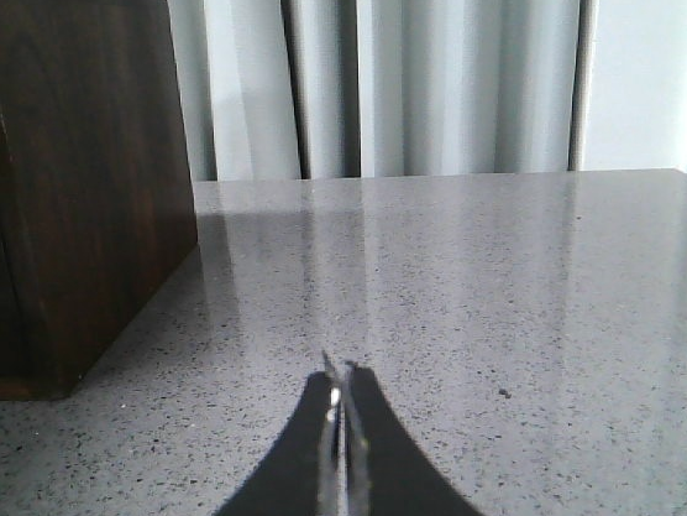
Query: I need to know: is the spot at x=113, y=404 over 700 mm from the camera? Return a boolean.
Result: false
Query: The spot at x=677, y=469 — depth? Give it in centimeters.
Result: I'd say 24.8 cm.
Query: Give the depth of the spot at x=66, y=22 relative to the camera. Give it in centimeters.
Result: Roughly 31.3 cm.
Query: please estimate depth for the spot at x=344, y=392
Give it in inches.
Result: Its depth is about 4.0 in.
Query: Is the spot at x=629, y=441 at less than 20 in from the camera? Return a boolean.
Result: true
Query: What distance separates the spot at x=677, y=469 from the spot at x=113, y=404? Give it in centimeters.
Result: The distance is about 25.8 cm.
